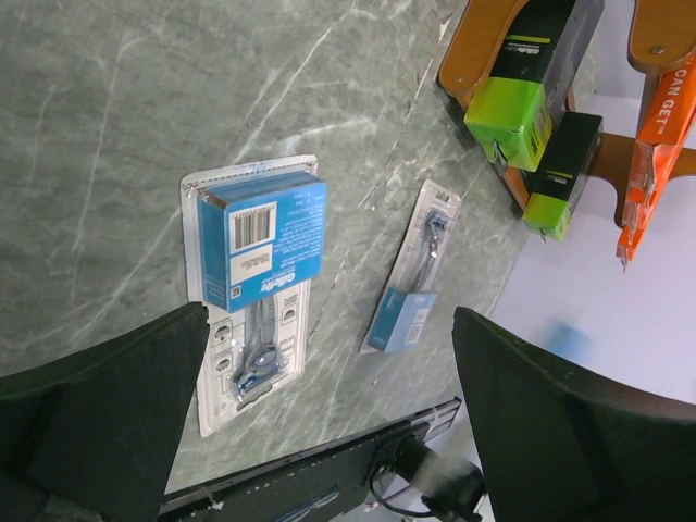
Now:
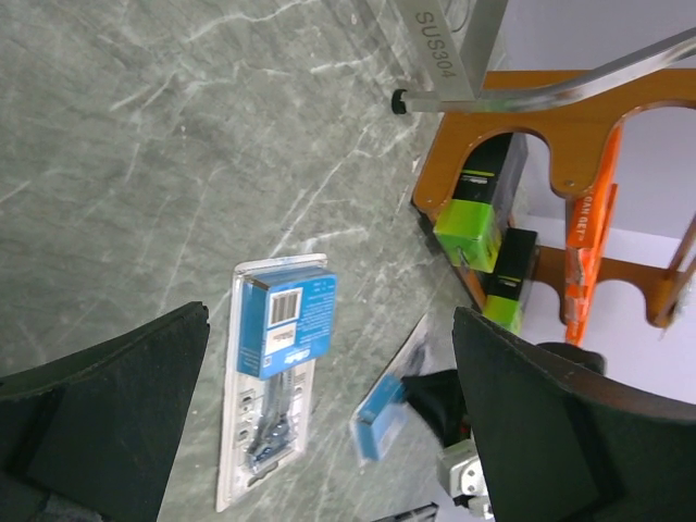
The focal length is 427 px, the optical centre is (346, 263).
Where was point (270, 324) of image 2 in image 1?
[234, 250]
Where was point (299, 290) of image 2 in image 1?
[272, 206]
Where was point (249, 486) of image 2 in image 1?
[239, 410]
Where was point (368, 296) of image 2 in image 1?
[377, 202]
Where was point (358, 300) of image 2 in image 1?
[364, 208]
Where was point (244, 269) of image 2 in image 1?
[196, 181]
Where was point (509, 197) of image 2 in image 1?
[569, 71]
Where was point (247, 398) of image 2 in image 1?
[223, 328]
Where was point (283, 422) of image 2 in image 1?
[270, 349]
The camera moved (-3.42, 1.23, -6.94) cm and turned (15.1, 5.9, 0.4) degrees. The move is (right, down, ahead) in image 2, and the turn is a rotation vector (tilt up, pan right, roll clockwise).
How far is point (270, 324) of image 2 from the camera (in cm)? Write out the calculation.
Same point in image 1: (234, 250)
Lens distortion: small
With the camera's turn undone = (234, 250) rotated by (-15.1, -5.9, -0.4) degrees = (182, 367)
Shift in x = 182 − 270 = -88 px
Pixels from centre = 182 − 346 = -164 px
Depth = (focal length × move right − pixels from centre × move ahead) ÷ shift = (427 × (-3.42) − (-164) × (-6.94)) ÷ (-88) = (-1460.34 − 1138.16) ÷ (-88) = -2598.5 ÷ (-88) = 29.5 cm
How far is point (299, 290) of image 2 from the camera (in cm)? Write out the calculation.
Same point in image 1: (272, 206)
Lens distortion: small
With the camera's turn undone = (272, 206) rotated by (-15.1, -5.9, -0.4) degrees = (225, 320)
Shift in x = 225 − 299 = -74 px
Pixels from centre = 225 − 346 = -121 px
Depth = (focal length × move right − pixels from centre × move ahead) ÷ shift = (427 × (-3.42) − (-121) × (-6.94)) ÷ (-74) = (-1460.34 − 839.74) ÷ (-74) = -2300.08 ÷ (-74) = 31.1 cm
